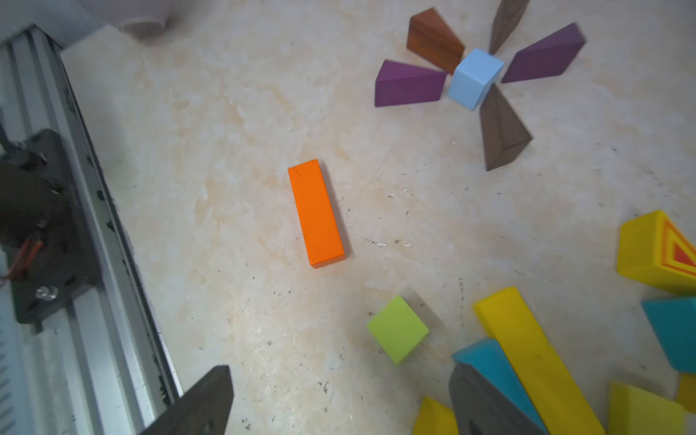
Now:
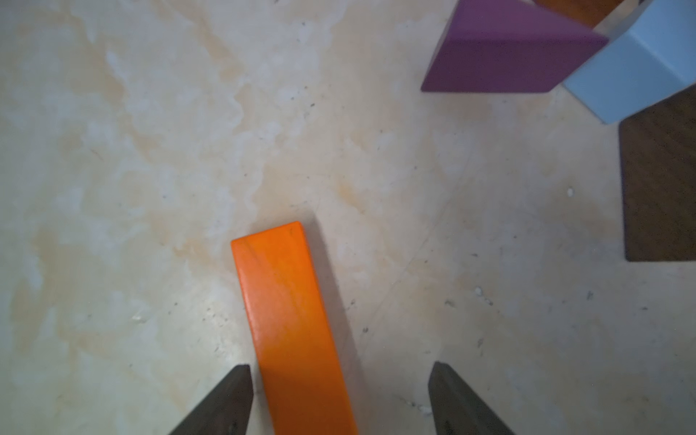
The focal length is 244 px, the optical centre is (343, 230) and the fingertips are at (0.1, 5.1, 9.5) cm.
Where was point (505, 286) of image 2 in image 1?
[419, 187]
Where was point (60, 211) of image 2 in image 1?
[216, 169]
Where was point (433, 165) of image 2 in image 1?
[381, 137]
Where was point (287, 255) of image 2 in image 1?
[311, 172]
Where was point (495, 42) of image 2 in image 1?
[398, 81]
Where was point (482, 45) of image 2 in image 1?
[392, 82]
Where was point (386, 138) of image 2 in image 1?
[358, 128]
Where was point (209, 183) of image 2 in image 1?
[277, 153]
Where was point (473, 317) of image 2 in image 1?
[403, 202]
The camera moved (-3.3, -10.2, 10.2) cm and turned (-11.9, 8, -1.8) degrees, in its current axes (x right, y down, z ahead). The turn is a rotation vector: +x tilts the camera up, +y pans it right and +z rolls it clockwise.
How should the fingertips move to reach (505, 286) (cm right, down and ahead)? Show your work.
In image 1: (419, 187)
Lens distortion: small
Without the rotation = (419, 187) rotated by (11.9, -8, 1.8) degrees = (388, 136)
Parallax in y = 136 - 286 = -150 px
Pixels from centre = 136 - 230 = -94 px
Depth = (focal length * move down - pixels from centre * move ahead) / parallax = (244 * (-10.2) - (-94) * 10.2) / (-150) = (-2488.8 - (-958.8)) / (-150) = -1530 / (-150) = 10.2 cm
Right of the camera = (x - centre x) * depth / focal length = (505 - 343) * 10.2 / 244 = 6.8 cm
Down from the camera = (y - centre y) * depth / focal length = (286 - 230) * 10.2 / 244 = 2.3 cm
Offset = (right, down, depth) - fingertips = (6.8, 2.3, 10.2) - (0.1, 5.1, 9.5) = (6.7, -2.8, 0.7) cm
Between the fingers? no
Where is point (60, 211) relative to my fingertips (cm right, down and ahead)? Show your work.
In image 1: (216, 169)
Lens distortion: small
Without the rotation = (216, 169) rotated by (11.9, -8, 1.8) degrees = (158, 97)
Parallax in y = 97 - 211 = -114 px
Pixels from centre = 97 - 230 = -133 px
Depth = (focal length * move down - pixels from centre * move ahead) / parallax = (244 * (-10.2) - (-133) * 10.2) / (-114) = (-2488.8 - (-1356.6)) / (-114) = -1132.2 / (-114) = 9.9 cm
Right of the camera = (x - centre x) * depth / focal length = (60 - 343) * 9.9 / 244 = -11.5 cm
Down from the camera = (y - centre y) * depth / focal length = (211 - 230) * 9.9 / 244 = -0.8 cm
Offset = (right, down, depth) - fingertips = (-11.5, -0.8, 9.9) - (0.1, 5.1, 9.5) = (-11.6, -5.9, 0.4) cm
Between the fingers? no
